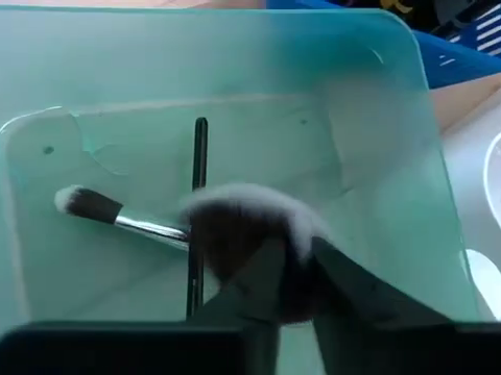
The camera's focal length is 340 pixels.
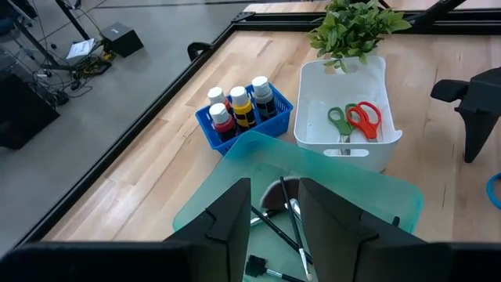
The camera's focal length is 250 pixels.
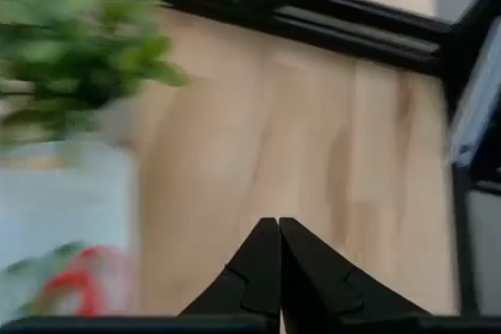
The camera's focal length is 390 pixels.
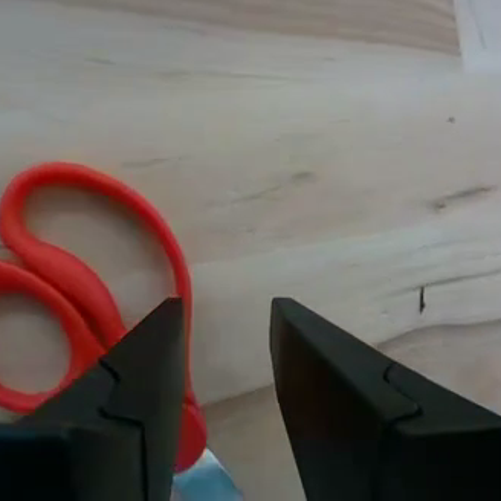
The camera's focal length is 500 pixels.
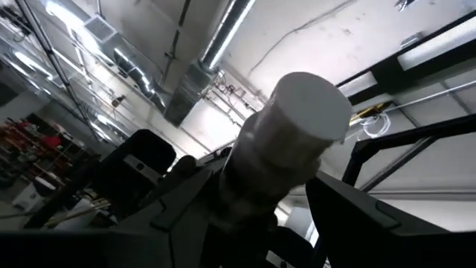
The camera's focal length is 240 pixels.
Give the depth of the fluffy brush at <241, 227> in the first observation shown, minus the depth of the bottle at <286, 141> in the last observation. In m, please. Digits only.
0.057
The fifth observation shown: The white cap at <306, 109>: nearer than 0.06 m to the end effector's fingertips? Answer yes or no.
Yes.
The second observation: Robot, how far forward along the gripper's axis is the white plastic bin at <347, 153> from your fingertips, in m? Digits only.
0.231
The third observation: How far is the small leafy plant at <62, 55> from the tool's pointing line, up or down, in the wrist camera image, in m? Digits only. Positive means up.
+0.041
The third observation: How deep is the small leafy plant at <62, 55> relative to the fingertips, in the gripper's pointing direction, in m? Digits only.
0.120
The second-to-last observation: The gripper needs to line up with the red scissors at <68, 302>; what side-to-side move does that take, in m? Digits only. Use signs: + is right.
-0.037
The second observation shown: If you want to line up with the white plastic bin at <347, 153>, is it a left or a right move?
right
